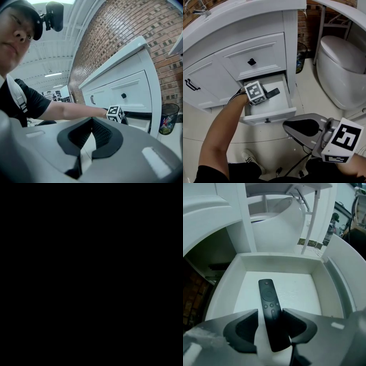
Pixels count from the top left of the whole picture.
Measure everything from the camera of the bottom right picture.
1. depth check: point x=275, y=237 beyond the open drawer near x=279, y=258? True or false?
true
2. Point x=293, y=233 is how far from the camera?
The camera is 43.4 cm from point x=293, y=233.
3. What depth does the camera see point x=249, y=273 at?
I'd say 17.1 cm.
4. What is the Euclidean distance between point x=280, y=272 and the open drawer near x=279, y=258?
Roughly 4.6 cm in a straight line.
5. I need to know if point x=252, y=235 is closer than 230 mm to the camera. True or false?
true
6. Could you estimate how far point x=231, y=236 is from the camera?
Somewhere near 11.2 cm.
